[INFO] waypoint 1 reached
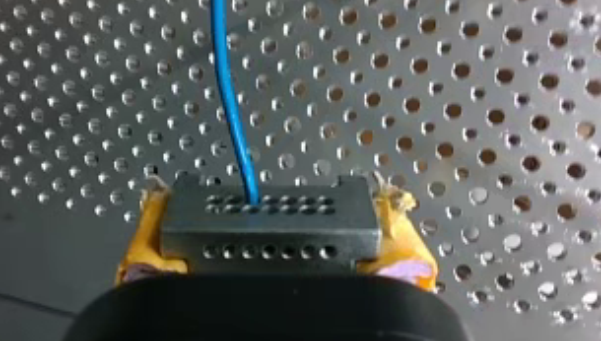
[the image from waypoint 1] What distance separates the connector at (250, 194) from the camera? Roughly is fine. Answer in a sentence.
The z-distance from the camera to the connector at (250, 194) is 124 millimetres.

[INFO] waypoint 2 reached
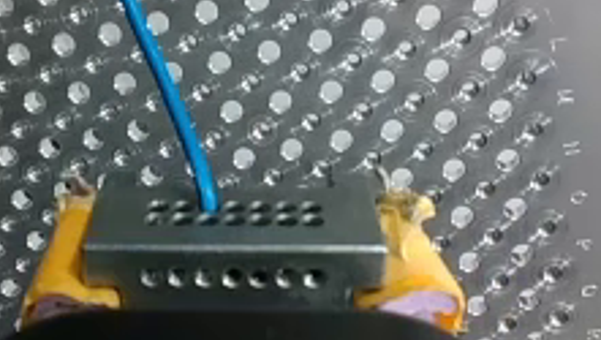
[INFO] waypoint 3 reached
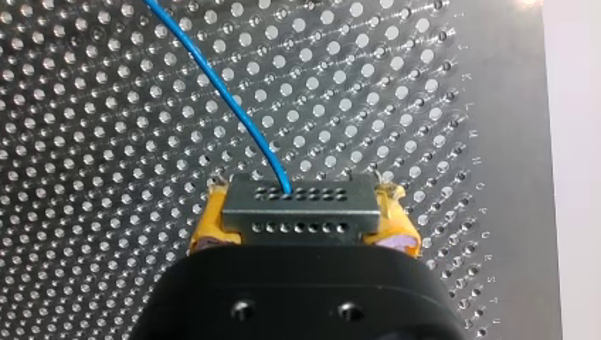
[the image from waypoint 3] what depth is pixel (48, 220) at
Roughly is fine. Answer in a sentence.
The photo places pixel (48, 220) at a depth of 391 millimetres.

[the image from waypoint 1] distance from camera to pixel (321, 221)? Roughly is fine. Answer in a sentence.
Pixel (321, 221) appears at a camera distance of 118 millimetres.

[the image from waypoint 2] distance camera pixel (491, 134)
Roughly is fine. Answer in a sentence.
Pixel (491, 134) has a depth from the camera of 318 millimetres.

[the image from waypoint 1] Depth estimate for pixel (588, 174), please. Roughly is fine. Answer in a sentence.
From where the picture was taken, pixel (588, 174) is about 289 millimetres away.

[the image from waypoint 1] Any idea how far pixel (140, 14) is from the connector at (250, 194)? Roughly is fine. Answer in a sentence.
From pixel (140, 14) to the connector at (250, 194) it is 244 millimetres.

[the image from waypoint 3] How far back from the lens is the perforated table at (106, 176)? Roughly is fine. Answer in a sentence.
Judging by eye, the perforated table at (106, 176) is 364 millimetres from the camera.

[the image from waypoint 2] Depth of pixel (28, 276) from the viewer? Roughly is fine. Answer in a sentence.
Pixel (28, 276) sits 359 millimetres from the camera.

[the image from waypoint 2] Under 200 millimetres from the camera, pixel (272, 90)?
no

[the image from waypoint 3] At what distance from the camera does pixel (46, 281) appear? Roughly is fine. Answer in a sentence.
The distance between the camera and pixel (46, 281) comes out to 418 millimetres.

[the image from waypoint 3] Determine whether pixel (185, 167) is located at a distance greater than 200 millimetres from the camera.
yes

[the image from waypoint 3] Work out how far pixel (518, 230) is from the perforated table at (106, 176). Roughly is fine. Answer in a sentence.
Measured in 3D, the distance from pixel (518, 230) to the perforated table at (106, 176) is 334 millimetres.

